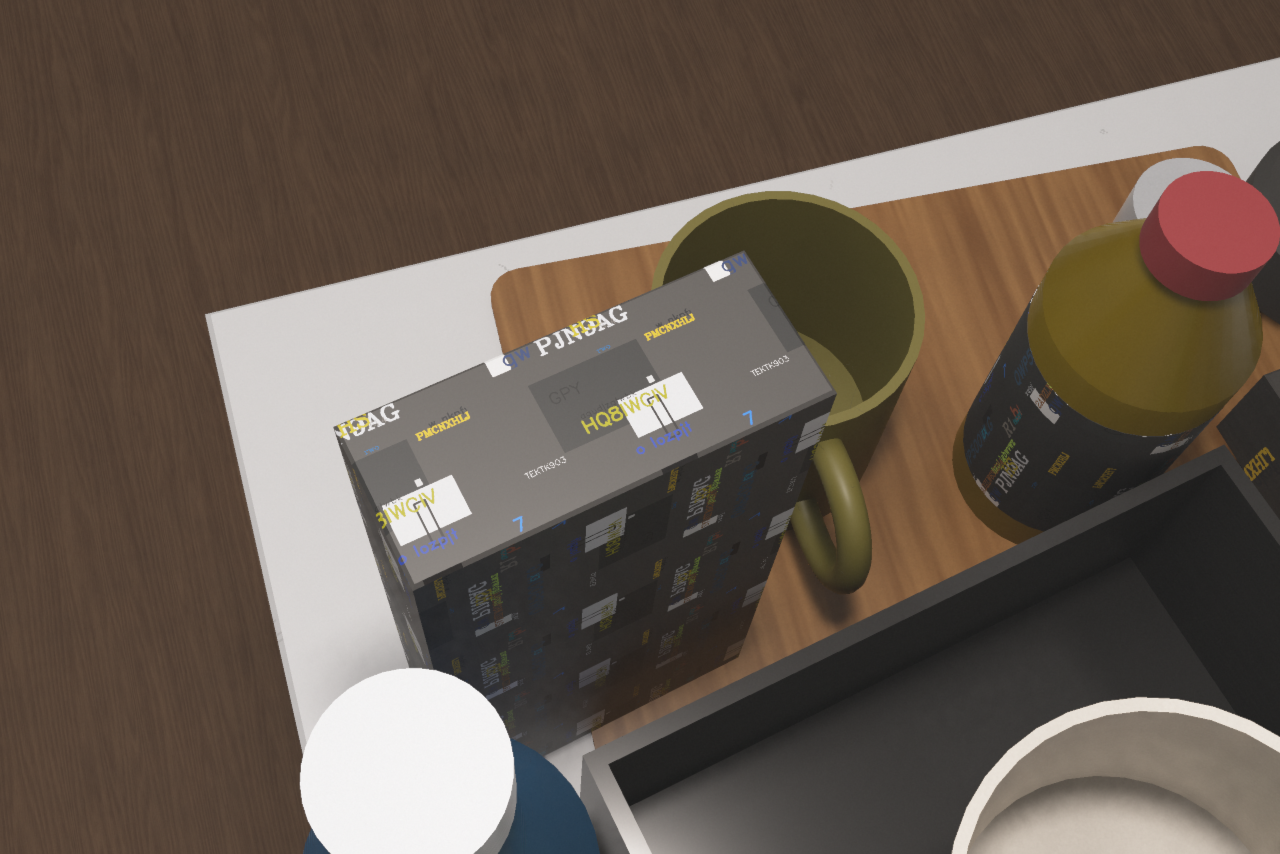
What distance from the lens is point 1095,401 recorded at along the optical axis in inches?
15.34

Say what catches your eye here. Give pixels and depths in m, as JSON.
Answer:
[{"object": "bottle", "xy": [1119, 357], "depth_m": 0.379}]

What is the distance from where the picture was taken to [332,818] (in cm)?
20.3

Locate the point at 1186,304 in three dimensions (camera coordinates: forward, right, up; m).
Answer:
(0.366, 0.137, 0.031)

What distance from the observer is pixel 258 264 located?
4.791ft

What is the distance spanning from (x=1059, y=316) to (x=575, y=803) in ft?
0.62

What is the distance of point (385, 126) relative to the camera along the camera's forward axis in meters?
1.54

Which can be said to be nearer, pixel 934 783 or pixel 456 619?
pixel 456 619

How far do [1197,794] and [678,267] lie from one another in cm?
20.5

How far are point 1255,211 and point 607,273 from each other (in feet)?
0.73

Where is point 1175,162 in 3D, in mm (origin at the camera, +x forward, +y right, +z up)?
(458, 168, 83)

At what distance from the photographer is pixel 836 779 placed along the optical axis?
0.43 m

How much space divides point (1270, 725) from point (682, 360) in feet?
0.82

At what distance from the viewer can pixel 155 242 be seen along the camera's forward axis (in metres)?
1.47

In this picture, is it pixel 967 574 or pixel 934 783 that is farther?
pixel 934 783

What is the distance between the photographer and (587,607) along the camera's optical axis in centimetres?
33.1

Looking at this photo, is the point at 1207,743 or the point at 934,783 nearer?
the point at 1207,743

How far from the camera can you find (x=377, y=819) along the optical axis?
20.3 centimetres
